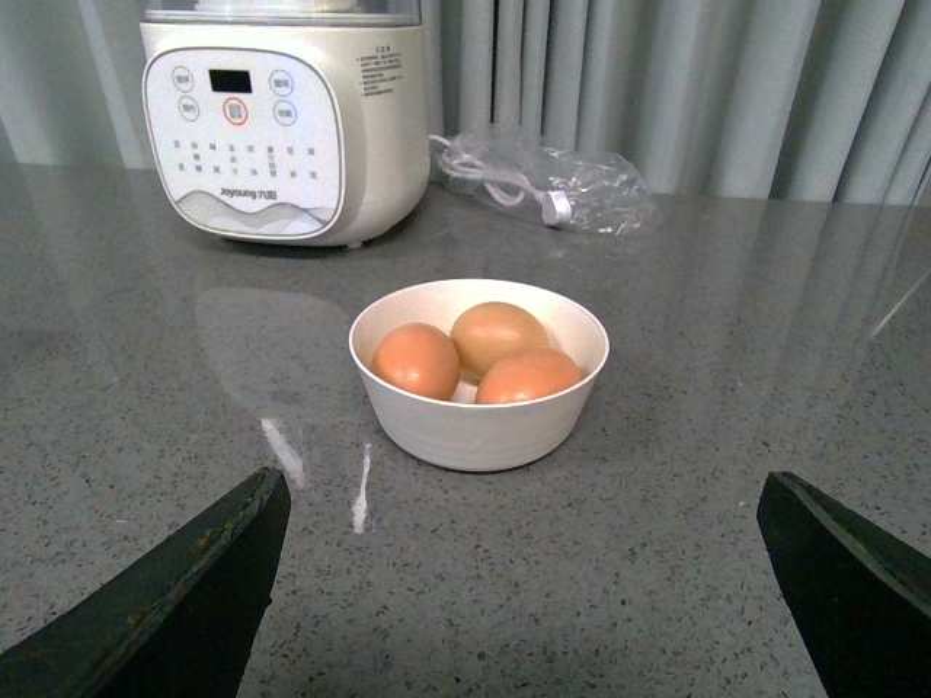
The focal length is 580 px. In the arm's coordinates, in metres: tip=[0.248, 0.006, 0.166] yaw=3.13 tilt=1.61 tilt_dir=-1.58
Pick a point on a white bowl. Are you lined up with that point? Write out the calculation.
White bowl: at (480, 415)
Spot straight below the gripper: below the image
Offset right in the image ~ -0.004 m
Offset up in the image ~ 0.107 m
Image right, in the arm's axes = (cos(yaw), sin(yaw)) = (cos(3.13), sin(3.13)) = (-1.000, 0.012)
Image up, in the arm's axes = (-sin(yaw), cos(yaw)) = (-0.012, -1.000)
Move = offset right * image right + offset up * image up = -0.004 * (-1.000, 0.012) + 0.107 * (-0.012, -1.000) = (0.003, -0.107) m
Target = tip + move = (0.248, 0.006) + (0.003, -0.107) = (0.251, -0.101) m
Length of the move = sqrt(0.003**2 + (-0.107)**2) = 0.107 m
Lined up (within 0.02 m)? 0.107 >= 0.02, so no
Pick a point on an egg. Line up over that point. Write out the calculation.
Egg: at (418, 359)
Spot straight below the gripper: below the image
Offset right in the image ~ -0.032 m
Offset up in the image ~ 0.152 m
Image right, in the arm's axes = (cos(yaw), sin(yaw)) = (cos(3.13), sin(3.13)) = (-1.000, 0.012)
Image up, in the arm's axes = (-sin(yaw), cos(yaw)) = (-0.012, -1.000)
Move = offset right * image right + offset up * image up = -0.032 * (-1.000, 0.012) + 0.152 * (-0.012, -1.000) = (0.030, -0.152) m
Target = tip + move = (0.248, 0.006) + (0.030, -0.152) = (0.278, -0.146) m
Length of the move = sqrt(0.030**2 + (-0.152)**2) = 0.155 m
Already lined up (within 0.02 m)? 0.155 >= 0.02, so no
